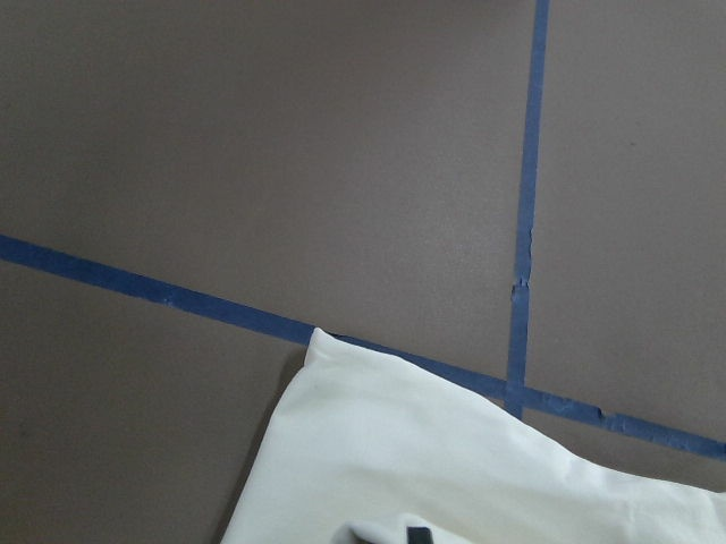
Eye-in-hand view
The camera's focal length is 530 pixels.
From the lens, point (717, 502) is about 25.6 centimetres away.
Checking point (200, 387) against point (590, 263), the one with less depth is point (200, 387).
Of point (47, 115) and point (596, 312), the more distant from the viewpoint is point (596, 312).
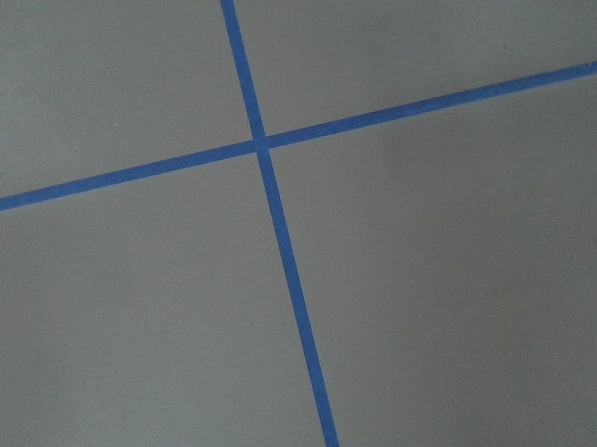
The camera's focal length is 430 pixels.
From the lens, point (330, 348) is about 33.5 centimetres away.
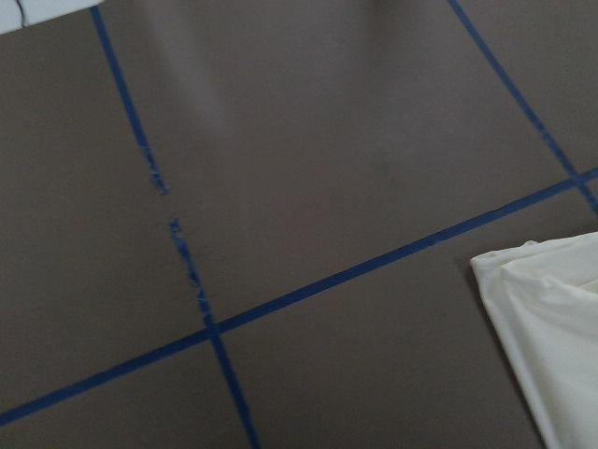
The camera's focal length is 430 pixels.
From the lens, point (255, 311) is about 40.4 centimetres away.
